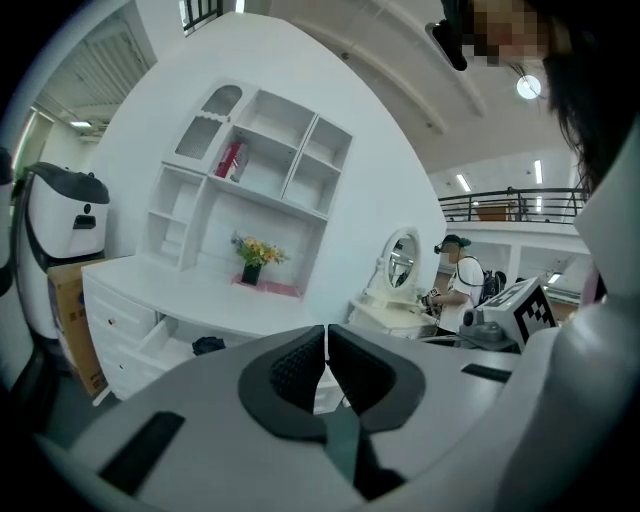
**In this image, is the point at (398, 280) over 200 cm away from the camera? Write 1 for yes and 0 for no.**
0

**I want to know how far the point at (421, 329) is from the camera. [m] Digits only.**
1.097

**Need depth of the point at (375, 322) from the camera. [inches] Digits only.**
40.3

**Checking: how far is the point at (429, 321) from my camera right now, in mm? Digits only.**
1259

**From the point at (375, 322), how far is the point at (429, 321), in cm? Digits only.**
75.0

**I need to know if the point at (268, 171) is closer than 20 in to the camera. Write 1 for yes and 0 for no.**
0

